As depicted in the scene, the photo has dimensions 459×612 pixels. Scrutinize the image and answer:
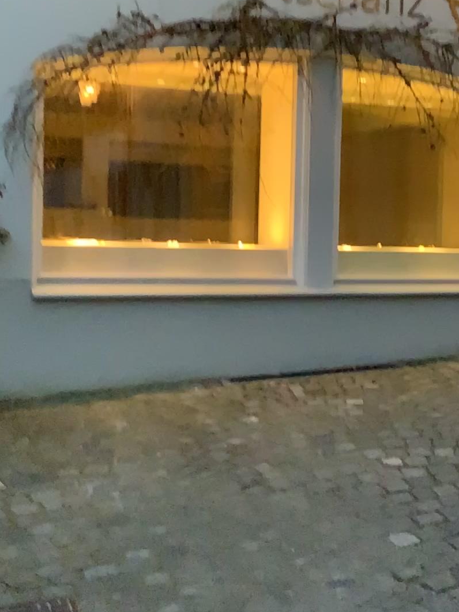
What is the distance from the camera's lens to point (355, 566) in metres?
2.80

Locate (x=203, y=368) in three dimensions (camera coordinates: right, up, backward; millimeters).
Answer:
(-133, -329, -4954)

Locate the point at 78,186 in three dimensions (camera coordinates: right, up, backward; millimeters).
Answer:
(-809, 646, -4975)

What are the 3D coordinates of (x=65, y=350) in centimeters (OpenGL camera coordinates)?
(-85, -23, -486)

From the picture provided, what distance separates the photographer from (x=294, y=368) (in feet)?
16.4

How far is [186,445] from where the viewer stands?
3.90 meters

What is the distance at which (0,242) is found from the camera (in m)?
4.73

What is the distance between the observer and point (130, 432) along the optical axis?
4077 mm

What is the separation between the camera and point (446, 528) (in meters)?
3.04

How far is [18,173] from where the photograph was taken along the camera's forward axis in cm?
472

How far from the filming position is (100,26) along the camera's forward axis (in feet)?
15.5

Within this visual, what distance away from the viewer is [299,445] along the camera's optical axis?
12.7 ft
